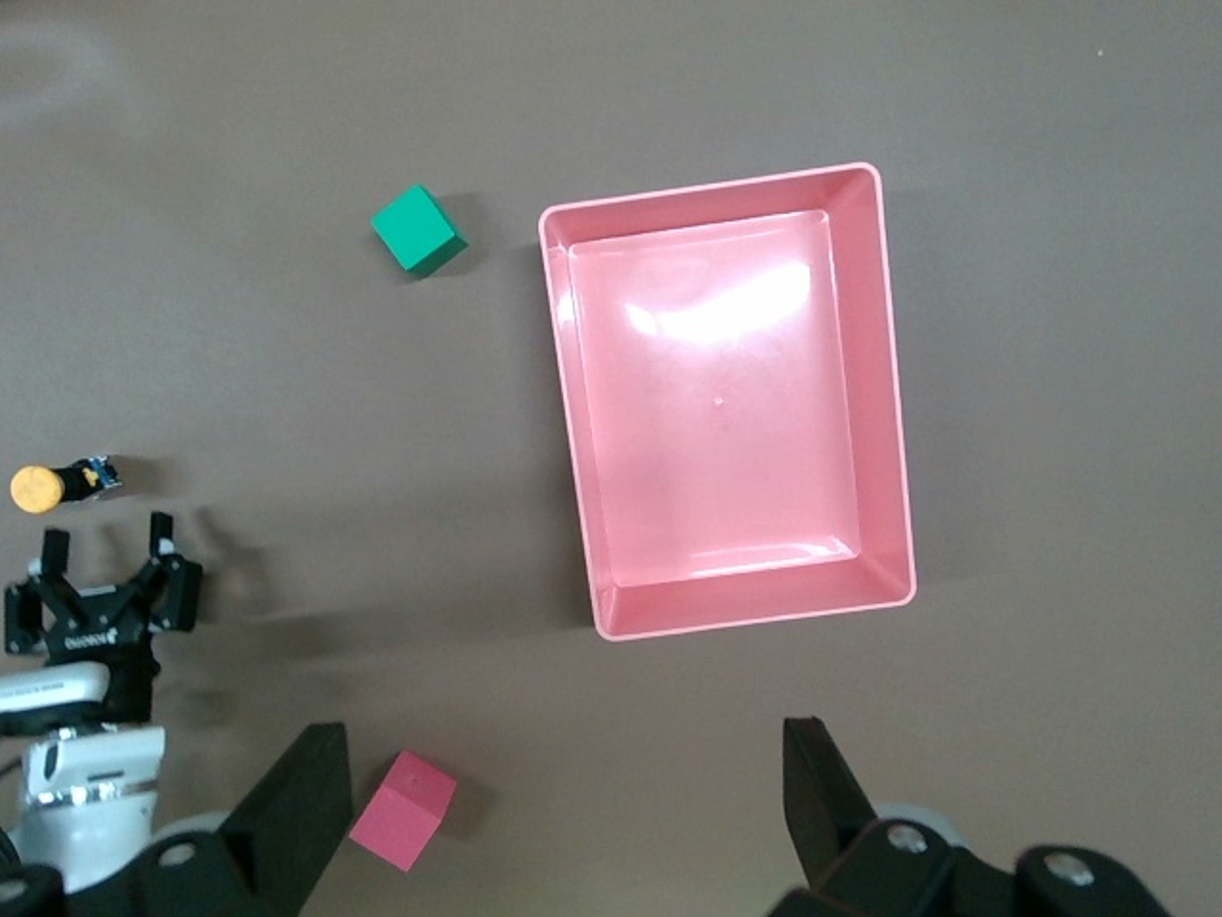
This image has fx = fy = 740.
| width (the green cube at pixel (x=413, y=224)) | 51 mm |
